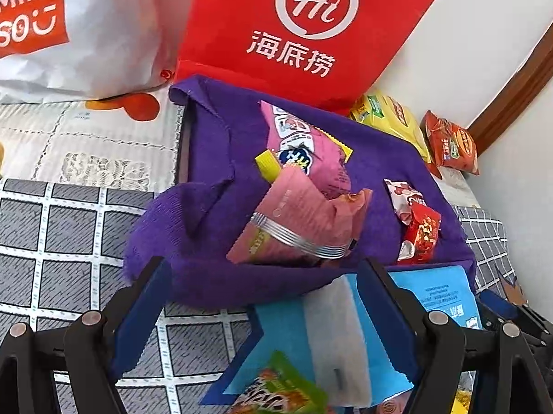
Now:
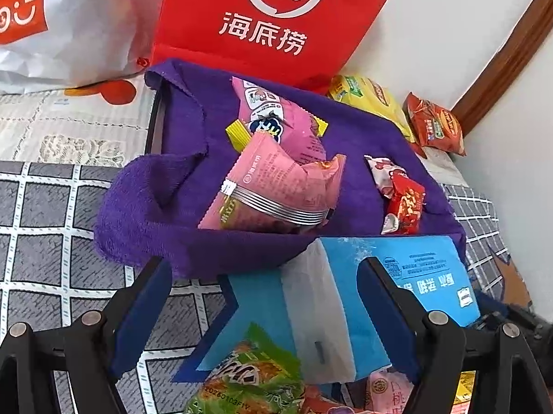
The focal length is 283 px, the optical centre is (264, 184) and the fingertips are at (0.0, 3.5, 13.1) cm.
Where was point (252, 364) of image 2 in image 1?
[280, 393]
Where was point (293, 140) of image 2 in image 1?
[322, 172]
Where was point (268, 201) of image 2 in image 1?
[297, 236]
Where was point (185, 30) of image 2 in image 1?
[212, 46]
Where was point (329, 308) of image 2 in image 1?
[349, 339]
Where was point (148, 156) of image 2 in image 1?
[178, 186]
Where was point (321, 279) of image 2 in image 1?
[343, 312]
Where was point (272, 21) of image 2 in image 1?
[301, 42]
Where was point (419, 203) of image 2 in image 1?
[435, 230]
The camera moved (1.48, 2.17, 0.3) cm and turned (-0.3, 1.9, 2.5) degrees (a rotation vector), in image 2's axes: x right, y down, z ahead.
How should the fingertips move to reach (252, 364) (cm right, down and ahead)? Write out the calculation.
In image 1: (280, 393)
Lens distortion: too large to triangulate
Estimated depth ≈ 11.4 cm
Right of the camera ≈ -0.6 cm
Down from the camera ≈ 8.5 cm
From the fingertips = (right, down, depth) - fingertips = (-0.6, 8.5, 11.4) - (0.0, 3.5, 13.1) = (-0.6, 5.0, -1.7) cm
Between the fingers? no
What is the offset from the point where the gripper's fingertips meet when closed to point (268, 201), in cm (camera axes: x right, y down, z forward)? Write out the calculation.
In image 1: (297, 236)
Lens distortion: small
Corrected for the turn = (297, 236) rotated by (0.3, -1.9, -2.5) degrees = (290, 233)
Parallax in y = 233 - 201 = 32 px
Pixels from centre = 233 - 184 = 49 px
Depth = (focal length · move down - pixels from centre · move ahead) / parallax = (283 · 2.17 - 49 · 0.3) / 32 = (614.11 - 14.7) / 32 = 599.41 / 32 = 18.7 cm
Right of the camera = (x - centre x) · depth / focal length = (268 - 264) · 18.7 / 283 = 0.3 cm
Down from the camera = (y - centre y) · depth / focal length = (201 - 184) · 18.7 / 283 = 1.1 cm
From the fingertips = (right, down, depth) - fingertips = (0.3, 1.1, 18.7) - (0.0, 3.5, 13.1) = (0.3, -2.4, 5.6) cm
Between the fingers? no
